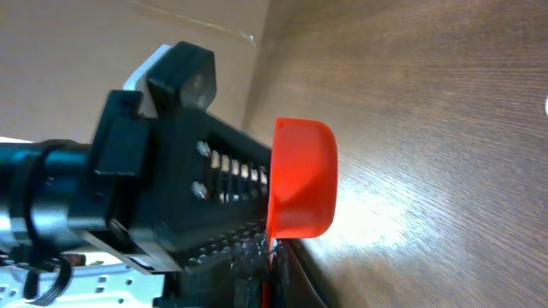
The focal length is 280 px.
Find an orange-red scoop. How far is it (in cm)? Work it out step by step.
Pixel: (303, 162)
Edge pixels: (270, 177), (336, 181)
Size in pixels = √((336 - 270)² + (181 - 177)²) = 66 px
Physical size ≈ 2.3 cm
Depth = focal length · physical size / size in pixels = 280 · 2.3 / 66 = 9.8 cm
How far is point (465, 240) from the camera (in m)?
0.182
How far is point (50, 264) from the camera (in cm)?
13.6
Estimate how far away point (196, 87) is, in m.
0.182
